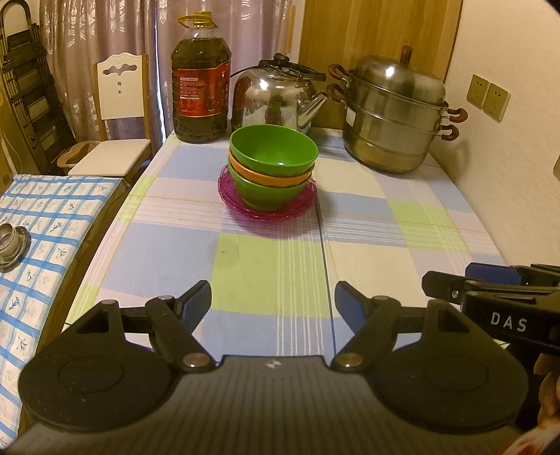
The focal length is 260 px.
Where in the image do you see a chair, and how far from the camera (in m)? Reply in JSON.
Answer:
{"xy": [117, 116], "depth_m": 1.302}

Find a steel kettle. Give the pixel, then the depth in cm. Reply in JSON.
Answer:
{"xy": [276, 96], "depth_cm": 59.4}

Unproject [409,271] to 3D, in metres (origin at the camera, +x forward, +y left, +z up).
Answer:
(0.418, -0.246, -0.091)

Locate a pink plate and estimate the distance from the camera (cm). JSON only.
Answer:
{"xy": [302, 205], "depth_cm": 48.1}

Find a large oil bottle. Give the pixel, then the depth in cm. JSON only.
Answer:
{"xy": [201, 81], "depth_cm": 55.3}

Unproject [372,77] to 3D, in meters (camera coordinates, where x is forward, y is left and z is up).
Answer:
(0.524, -0.239, 0.345)

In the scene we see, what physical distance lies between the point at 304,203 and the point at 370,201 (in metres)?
0.176

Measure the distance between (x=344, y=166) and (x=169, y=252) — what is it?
0.477 m

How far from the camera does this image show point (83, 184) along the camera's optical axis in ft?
3.089

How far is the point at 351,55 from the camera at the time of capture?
65.2 cm

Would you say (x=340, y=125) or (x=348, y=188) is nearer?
(x=348, y=188)

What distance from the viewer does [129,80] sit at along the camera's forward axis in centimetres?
116.7

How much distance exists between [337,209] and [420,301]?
9.85 inches

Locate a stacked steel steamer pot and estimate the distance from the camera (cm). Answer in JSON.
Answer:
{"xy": [395, 112], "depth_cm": 53.0}

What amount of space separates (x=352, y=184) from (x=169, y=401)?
60.7cm

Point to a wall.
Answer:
(507,157)

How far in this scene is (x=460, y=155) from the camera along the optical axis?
64.3cm

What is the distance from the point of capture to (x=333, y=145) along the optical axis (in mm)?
733

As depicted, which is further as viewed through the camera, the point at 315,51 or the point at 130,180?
the point at 130,180

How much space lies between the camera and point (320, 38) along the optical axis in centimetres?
62.3

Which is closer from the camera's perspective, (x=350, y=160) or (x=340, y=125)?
(x=350, y=160)

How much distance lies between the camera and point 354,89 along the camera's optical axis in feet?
1.923

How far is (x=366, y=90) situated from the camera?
0.549 meters
